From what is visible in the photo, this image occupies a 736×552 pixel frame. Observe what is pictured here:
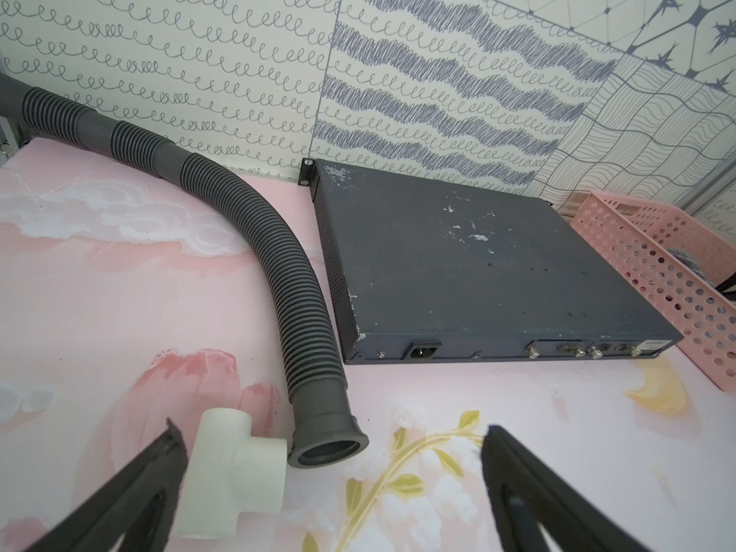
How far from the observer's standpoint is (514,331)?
0.33 m

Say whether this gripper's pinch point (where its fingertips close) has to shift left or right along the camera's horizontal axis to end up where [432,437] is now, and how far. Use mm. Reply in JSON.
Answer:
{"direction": "right", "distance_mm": 63}

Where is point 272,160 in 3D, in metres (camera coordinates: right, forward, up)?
(-0.155, 0.479, 0.174)

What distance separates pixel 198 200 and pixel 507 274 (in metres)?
0.40

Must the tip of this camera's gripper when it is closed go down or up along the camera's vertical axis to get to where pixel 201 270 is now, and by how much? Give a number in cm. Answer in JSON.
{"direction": "up", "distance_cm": 5.4}

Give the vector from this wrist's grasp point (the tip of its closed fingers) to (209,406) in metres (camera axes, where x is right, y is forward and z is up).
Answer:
(-0.111, 0.131, -0.045)

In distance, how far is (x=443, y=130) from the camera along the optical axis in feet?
1.65

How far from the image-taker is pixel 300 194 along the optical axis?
0.46 metres

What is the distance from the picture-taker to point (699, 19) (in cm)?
47.7

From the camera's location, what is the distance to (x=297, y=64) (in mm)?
398

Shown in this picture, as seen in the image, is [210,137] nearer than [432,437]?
No

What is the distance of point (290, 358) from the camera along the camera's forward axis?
0.796 feet

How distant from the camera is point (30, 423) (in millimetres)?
181

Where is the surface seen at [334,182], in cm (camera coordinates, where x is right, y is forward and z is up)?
(-4.8, 41.8, 12.0)

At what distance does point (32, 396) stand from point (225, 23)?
40.5cm

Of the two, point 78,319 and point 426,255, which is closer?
point 78,319

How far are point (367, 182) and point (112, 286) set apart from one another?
0.33m

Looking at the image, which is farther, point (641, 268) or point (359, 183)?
point (641, 268)

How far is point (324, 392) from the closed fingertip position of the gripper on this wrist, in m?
0.13

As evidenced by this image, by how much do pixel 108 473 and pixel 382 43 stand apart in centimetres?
49.4

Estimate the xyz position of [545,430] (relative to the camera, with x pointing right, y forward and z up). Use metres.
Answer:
(0.167, 0.320, -0.138)

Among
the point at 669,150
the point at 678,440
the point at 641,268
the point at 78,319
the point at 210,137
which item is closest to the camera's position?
the point at 78,319

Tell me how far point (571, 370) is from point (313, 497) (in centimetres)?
32.4

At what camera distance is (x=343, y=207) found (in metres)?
0.39

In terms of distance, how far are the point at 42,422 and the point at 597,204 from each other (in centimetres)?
75.9

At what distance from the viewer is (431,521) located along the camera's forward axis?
23.2 centimetres

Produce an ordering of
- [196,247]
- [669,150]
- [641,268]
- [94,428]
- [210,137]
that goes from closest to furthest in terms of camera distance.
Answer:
1. [94,428]
2. [196,247]
3. [210,137]
4. [641,268]
5. [669,150]
